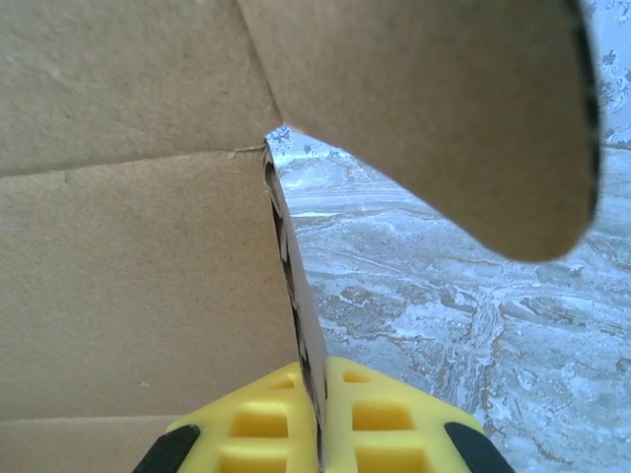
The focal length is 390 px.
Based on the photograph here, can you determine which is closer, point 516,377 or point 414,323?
point 516,377

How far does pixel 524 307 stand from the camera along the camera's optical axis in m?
0.27

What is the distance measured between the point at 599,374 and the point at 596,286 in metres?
0.07

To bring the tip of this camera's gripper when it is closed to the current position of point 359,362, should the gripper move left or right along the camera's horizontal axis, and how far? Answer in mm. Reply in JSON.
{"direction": "right", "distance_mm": 27}

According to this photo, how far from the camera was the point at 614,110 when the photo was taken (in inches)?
16.35

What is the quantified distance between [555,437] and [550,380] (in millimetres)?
34

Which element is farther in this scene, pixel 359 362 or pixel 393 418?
pixel 359 362

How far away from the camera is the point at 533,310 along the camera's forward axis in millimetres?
268

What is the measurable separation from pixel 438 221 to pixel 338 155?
15.9 cm

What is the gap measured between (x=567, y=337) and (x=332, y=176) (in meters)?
0.26

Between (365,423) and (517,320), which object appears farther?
(517,320)

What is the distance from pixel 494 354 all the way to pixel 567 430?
0.05 metres

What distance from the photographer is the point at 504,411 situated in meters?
0.22

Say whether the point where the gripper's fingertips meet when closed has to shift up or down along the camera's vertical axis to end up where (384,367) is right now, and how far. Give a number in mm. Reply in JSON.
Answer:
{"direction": "down", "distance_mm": 49}

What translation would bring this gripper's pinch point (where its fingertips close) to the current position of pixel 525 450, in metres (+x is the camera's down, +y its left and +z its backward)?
(0.080, -0.111, -0.111)

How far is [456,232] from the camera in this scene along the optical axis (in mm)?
337

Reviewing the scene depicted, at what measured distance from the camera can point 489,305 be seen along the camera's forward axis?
27.6 cm

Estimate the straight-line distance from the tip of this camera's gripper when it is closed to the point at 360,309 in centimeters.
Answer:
19.7

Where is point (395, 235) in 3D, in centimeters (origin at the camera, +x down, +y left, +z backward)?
(-0.2, -7.0, -34.2)

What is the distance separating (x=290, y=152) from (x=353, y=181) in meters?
0.11

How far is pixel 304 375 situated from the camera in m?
0.08

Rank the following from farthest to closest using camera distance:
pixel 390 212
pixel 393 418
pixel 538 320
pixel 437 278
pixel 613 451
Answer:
1. pixel 390 212
2. pixel 437 278
3. pixel 538 320
4. pixel 613 451
5. pixel 393 418

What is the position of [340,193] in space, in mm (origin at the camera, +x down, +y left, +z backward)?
(-45, -25, -398)

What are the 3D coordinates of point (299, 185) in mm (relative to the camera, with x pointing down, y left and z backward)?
(-55, 19, -418)

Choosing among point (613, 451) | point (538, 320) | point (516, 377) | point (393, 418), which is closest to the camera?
point (393, 418)

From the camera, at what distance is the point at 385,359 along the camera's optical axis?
254mm

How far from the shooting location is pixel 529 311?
0.880 feet
